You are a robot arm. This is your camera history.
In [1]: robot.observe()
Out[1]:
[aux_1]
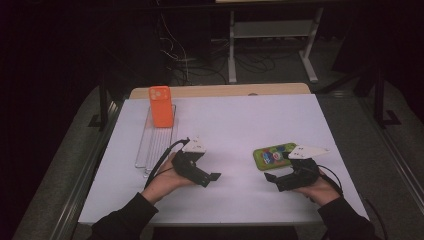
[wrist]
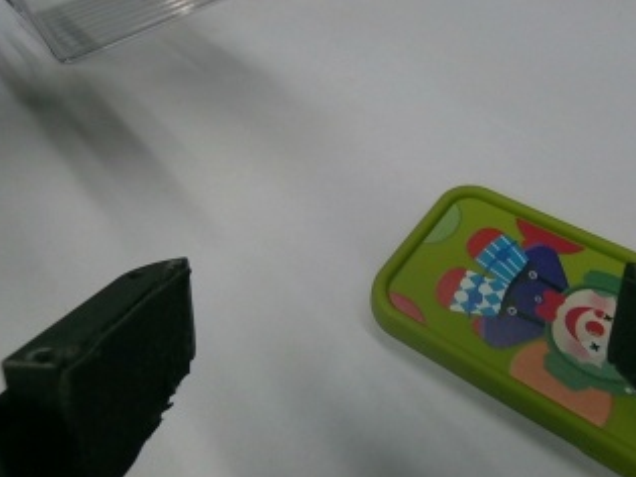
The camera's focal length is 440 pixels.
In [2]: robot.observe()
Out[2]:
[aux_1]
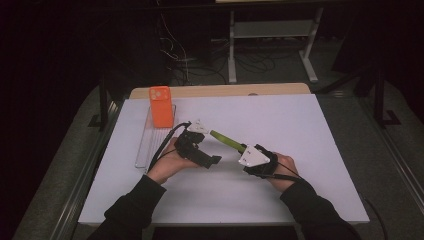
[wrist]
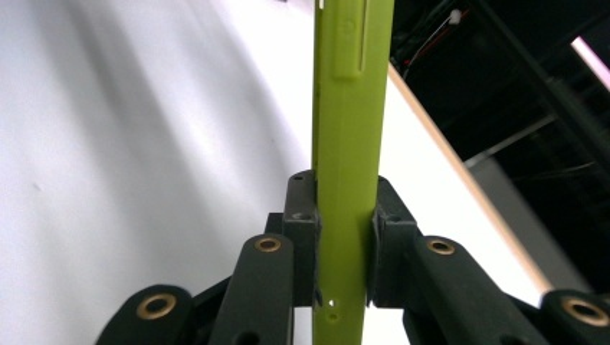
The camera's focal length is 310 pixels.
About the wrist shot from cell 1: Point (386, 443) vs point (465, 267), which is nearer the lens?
point (386, 443)

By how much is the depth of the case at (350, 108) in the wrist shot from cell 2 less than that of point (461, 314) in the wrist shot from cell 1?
73 mm

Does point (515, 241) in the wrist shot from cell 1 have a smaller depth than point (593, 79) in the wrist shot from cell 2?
yes

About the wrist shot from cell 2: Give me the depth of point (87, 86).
149 mm

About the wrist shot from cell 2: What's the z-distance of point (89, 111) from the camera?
144 mm

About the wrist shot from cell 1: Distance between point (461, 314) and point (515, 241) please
39 mm

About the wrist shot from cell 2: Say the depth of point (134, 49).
176 mm

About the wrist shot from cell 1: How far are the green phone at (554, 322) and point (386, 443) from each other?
68 mm

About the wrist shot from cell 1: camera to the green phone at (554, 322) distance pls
140 mm

